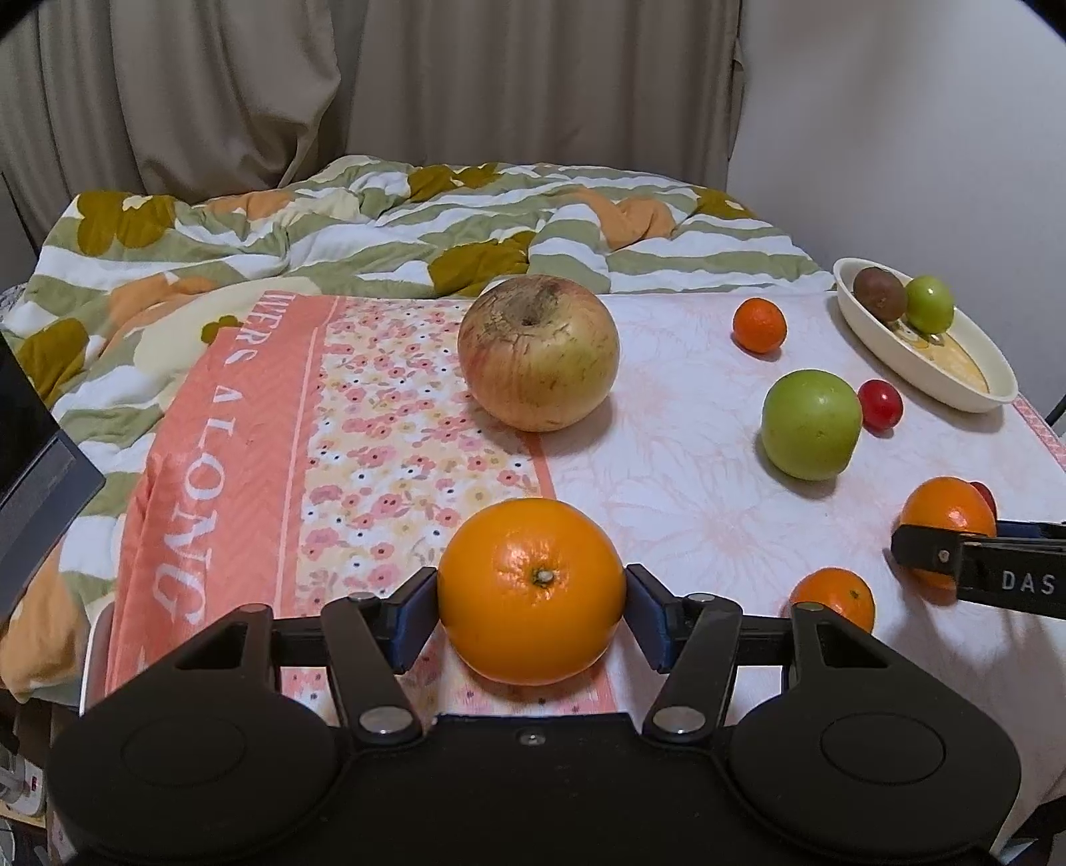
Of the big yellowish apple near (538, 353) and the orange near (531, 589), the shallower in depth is the orange.
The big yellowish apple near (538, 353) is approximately 6.9 cm in width.
